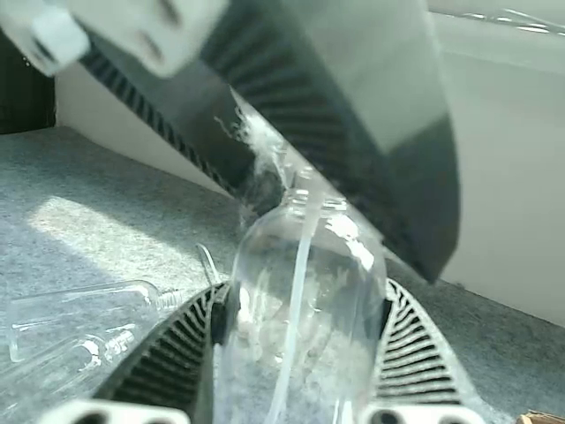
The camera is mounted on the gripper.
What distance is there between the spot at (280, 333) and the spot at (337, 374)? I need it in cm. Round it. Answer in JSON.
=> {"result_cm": 2}
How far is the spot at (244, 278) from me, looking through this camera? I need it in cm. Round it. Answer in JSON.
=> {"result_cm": 11}
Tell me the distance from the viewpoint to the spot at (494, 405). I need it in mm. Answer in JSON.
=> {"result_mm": 306}
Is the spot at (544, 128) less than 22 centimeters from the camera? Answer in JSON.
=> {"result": false}
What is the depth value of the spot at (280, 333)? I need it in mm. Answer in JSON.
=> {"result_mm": 98}
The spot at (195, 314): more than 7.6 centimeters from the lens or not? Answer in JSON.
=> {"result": true}
